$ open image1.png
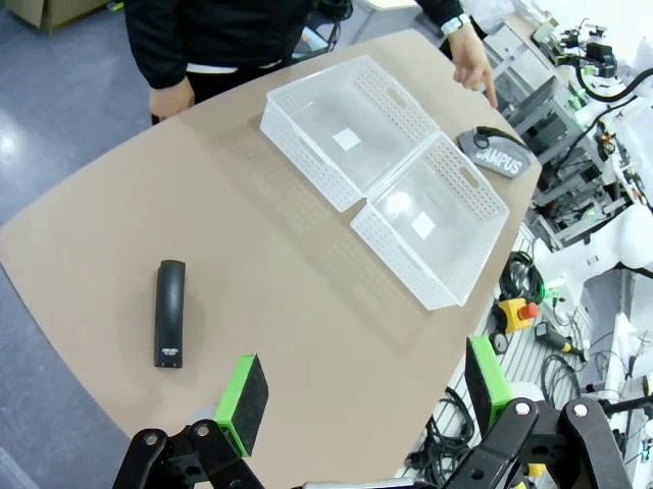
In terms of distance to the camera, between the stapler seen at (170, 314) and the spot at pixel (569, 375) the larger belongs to the spot at pixel (569, 375).
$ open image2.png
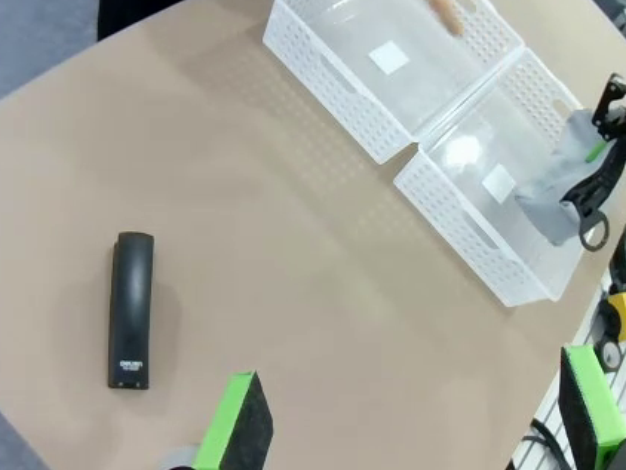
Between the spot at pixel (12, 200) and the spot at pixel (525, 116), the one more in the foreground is the spot at pixel (12, 200).
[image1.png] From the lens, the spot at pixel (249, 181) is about 20.6 inches away.
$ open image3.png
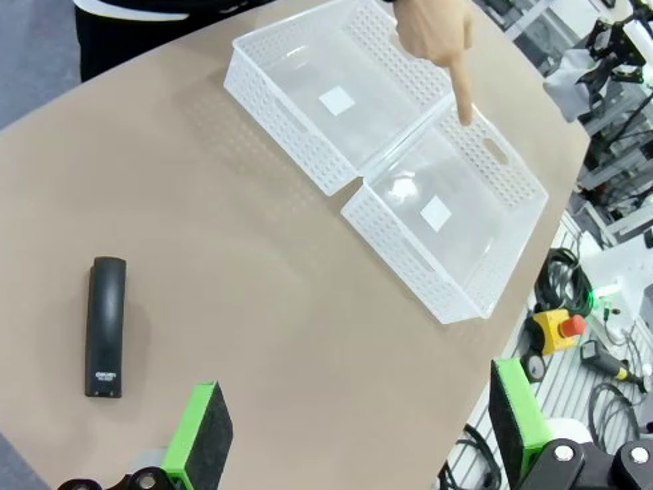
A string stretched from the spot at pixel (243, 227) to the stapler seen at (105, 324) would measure 7.7 inches.
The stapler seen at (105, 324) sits 13.9 inches from the camera.
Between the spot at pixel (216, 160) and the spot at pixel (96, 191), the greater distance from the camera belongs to the spot at pixel (216, 160).
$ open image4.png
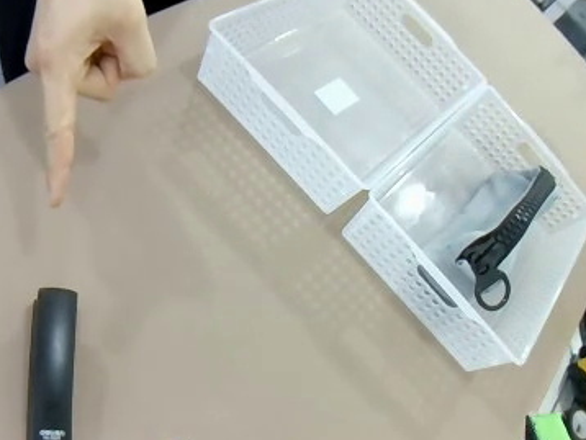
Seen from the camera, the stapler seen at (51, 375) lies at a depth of 14.0 inches.
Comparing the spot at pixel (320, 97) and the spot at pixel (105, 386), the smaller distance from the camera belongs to the spot at pixel (105, 386).
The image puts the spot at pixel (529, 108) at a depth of 33.5 inches.
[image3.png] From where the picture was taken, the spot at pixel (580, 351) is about 36.2 inches away.
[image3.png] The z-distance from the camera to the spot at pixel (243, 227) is 20.0 inches.
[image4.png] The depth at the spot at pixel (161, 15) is 23.9 inches.
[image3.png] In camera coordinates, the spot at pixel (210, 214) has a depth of 19.4 inches.
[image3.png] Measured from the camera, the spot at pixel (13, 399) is 13.2 inches away.
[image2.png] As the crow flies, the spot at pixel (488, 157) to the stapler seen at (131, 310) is 18.3 inches.
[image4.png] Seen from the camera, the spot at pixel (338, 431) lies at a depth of 18.8 inches.
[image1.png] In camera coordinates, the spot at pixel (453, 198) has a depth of 28.4 inches.
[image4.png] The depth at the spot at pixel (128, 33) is 15.2 inches.
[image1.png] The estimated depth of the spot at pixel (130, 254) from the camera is 16.1 inches.
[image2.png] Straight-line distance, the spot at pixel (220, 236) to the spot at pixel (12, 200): 7.4 inches.
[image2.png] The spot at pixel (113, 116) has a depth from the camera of 18.7 inches.
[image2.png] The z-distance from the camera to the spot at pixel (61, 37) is 59.4 inches.
